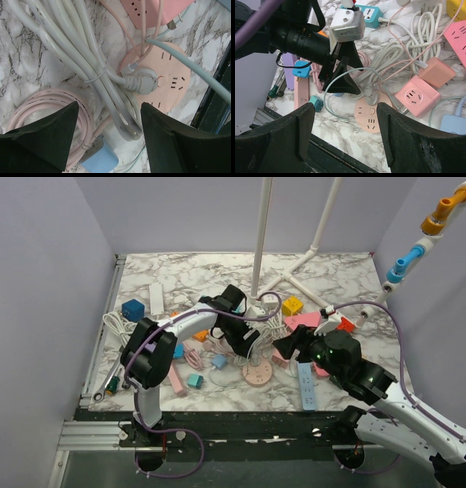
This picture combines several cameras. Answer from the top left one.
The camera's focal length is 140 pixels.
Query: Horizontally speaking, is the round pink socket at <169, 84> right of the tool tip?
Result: yes
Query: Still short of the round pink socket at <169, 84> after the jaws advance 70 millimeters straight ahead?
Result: no
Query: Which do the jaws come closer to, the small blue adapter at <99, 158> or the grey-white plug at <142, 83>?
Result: the grey-white plug
